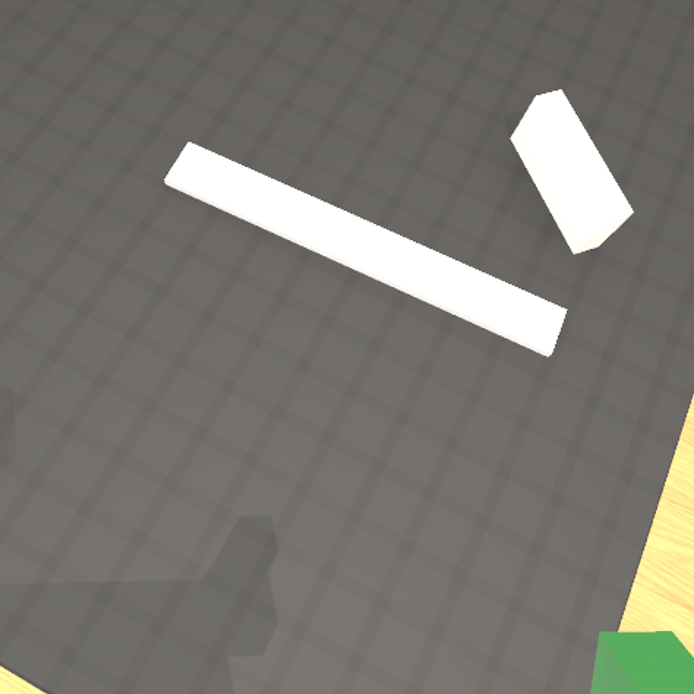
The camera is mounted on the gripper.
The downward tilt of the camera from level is 68 deg.
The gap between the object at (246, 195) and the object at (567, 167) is 39 mm.
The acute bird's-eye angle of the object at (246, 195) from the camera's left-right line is 23 deg.
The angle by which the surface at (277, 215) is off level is 0 deg.
